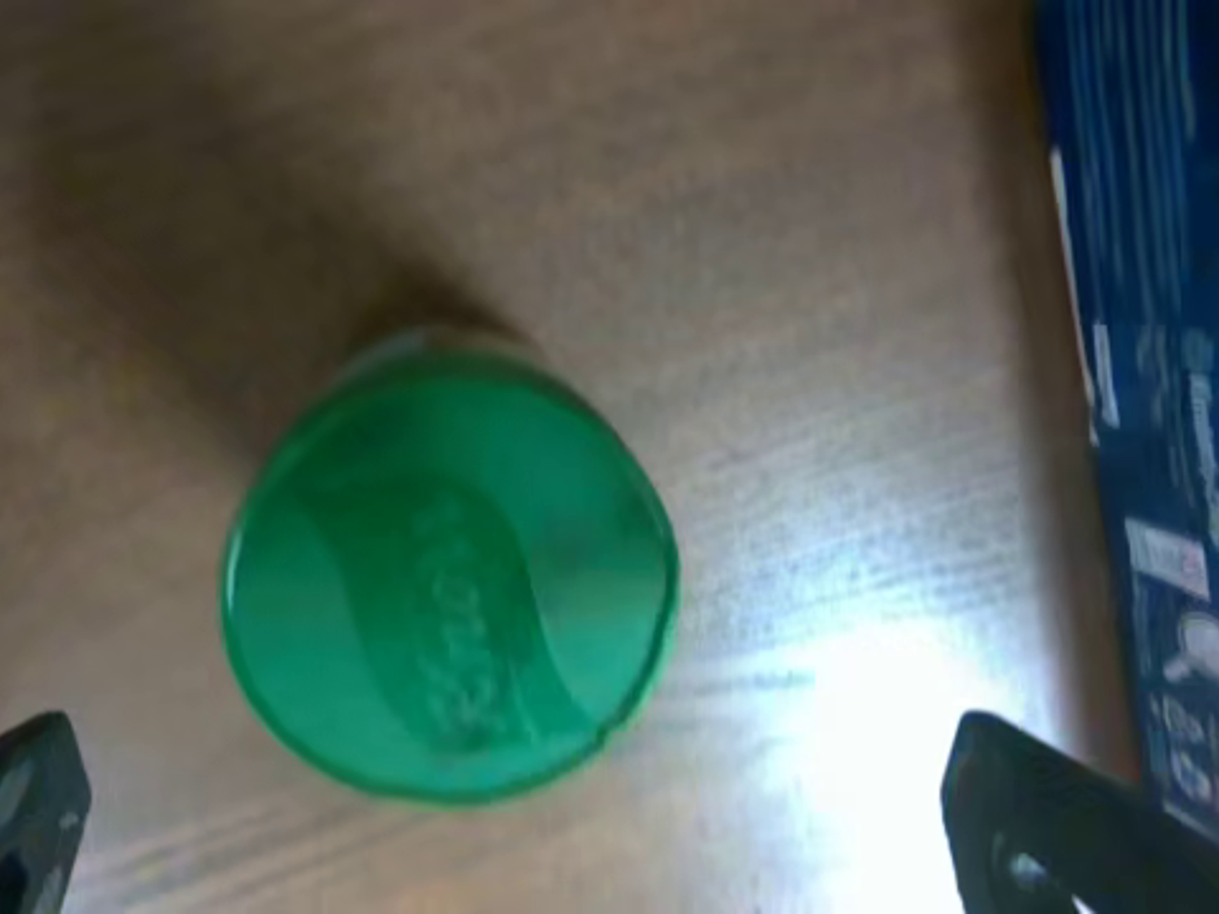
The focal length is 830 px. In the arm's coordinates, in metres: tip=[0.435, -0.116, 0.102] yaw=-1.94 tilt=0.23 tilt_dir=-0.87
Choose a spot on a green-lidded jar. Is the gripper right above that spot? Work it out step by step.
Green-lidded jar: at (448, 595)
Going straight down, the gripper lands at: (504, 661)
Offset right in the image ≈ -0.007 m
Offset up in the image ≈ 0.011 m
Image right, in the arm's axes = (cos(yaw), sin(yaw)) = (cos(-1.94), sin(-1.94)) = (-0.361, -0.933)
Image up, in the arm's axes = (-sin(yaw), cos(yaw)) = (0.933, -0.361)
Move = offset right × image right + offset up × image up = -0.007 × (-0.361, -0.933) + 0.011 × (0.933, -0.361) = (0.013, 0.003) m
Goal = tip + move = (0.435, -0.116) + (0.013, 0.003) = (0.448, -0.113) m
Distance to move = √(0.013² + 0.003²) = 0.013 m
Lined up (within 0.02 m)? 0.013 < 0.02, so yes
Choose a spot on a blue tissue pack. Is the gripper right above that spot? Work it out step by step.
Blue tissue pack: at (1194, 85)
Going straight down, the gripper lands at: (504, 661)
Offset right in the image ≈ 0.131 m
Offset up in the image ≈ 0.089 m
Image right, in the arm's axes = (cos(yaw), sin(yaw)) = (cos(-1.94), sin(-1.94)) = (-0.361, -0.933)
Image up, in the arm's axes = (-sin(yaw), cos(yaw)) = (0.933, -0.361)
Move = offset right × image right + offset up × image up = 0.131 × (-0.361, -0.933) + 0.089 × (0.933, -0.361) = (0.036, -0.154) m
Goal = tip + move = (0.435, -0.116) + (0.036, -0.154) = (0.471, -0.270) m
Distance to move = √(0.036² + (-0.154)²) = 0.158 m
Lined up (within 0.02 m)? 0.158 ≥ 0.02, so no
